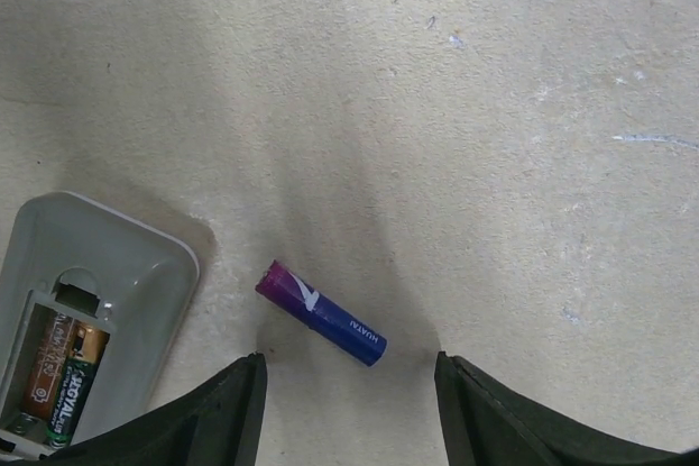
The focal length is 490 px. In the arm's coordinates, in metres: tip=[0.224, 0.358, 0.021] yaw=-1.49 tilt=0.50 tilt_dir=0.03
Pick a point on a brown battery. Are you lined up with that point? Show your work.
Brown battery: pixel (60, 335)
Where the gripper would land: (351, 347)
Error right in the picture ≈ -0.081 m
Error up in the picture ≈ 0.010 m
Picture right, in the arm's axes = (cos(yaw), sin(yaw)) = (cos(-1.49), sin(-1.49)) = (0.081, -0.997)
Picture up, in the arm's axes = (-sin(yaw), cos(yaw)) = (0.997, 0.081)
Move = error right × picture right + error up × picture up = -0.081 × (0.081, -0.997) + 0.010 × (0.997, 0.081) = (0.003, 0.082) m
Goal = tip + move = (0.224, 0.358) + (0.003, 0.082) = (0.227, 0.440) m
Length of the move = √(0.003² + 0.082²) = 0.082 m
Lined up (within 0.02 m)? 0.082 ≥ 0.02, so no
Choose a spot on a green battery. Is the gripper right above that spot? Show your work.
Green battery: pixel (80, 369)
Where the gripper would land: (351, 347)
Error right in the picture ≈ -0.077 m
Error up in the picture ≈ -0.001 m
Picture right, in the arm's axes = (cos(yaw), sin(yaw)) = (cos(-1.49), sin(-1.49)) = (0.081, -0.997)
Picture up, in the arm's axes = (-sin(yaw), cos(yaw)) = (0.997, 0.081)
Move = error right × picture right + error up × picture up = -0.077 × (0.081, -0.997) + (-0.001) × (0.997, 0.081) = (-0.007, 0.077) m
Goal = tip + move = (0.224, 0.358) + (-0.007, 0.077) = (0.217, 0.435) m
Length of the move = √((-0.007)² + 0.077²) = 0.077 m
Lined up (within 0.02 m)? 0.077 ≥ 0.02, so no
